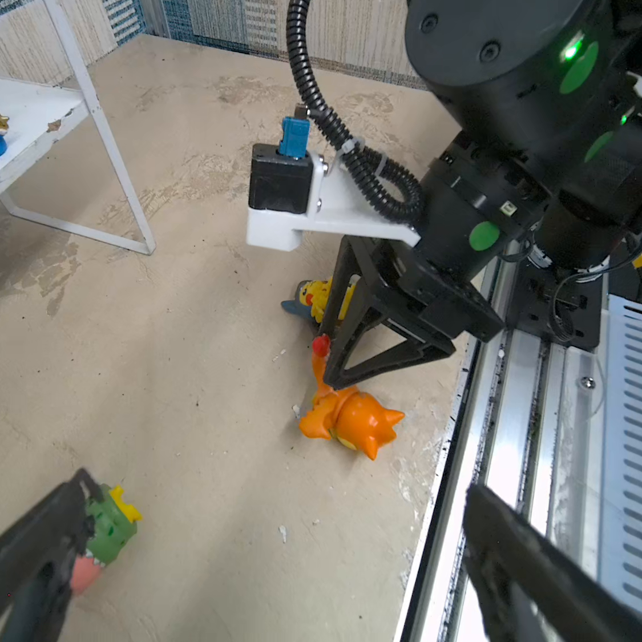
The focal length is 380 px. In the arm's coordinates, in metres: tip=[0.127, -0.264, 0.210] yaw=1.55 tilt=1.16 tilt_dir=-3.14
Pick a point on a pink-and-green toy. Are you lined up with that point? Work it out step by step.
Pink-and-green toy: at (108, 527)
Going straight down, the gripper lands at: (294, 584)
Error right in the image ≈ -0.113 m
Error up in the image ≈ 0.027 m
Image right, in the arm's axes = (cos(yaw), sin(yaw)) = (cos(1.55), sin(1.55)) = (0.021, 1.000)
Image up, in the arm's axes = (-sin(yaw), cos(yaw)) = (-1.000, 0.021)
Move = error right × image right + error up × image up = -0.113 × (0.021, 1.000) + 0.027 × (-1.000, 0.021) = (-0.029, -0.112) m
Target = tip + move = (0.127, -0.264) + (-0.029, -0.112) = (0.098, -0.376) m
Length of the move = √((-0.029)² + (-0.112)²) = 0.116 m
Lined up (within 0.02 m)? 0.116 ≥ 0.02, so no
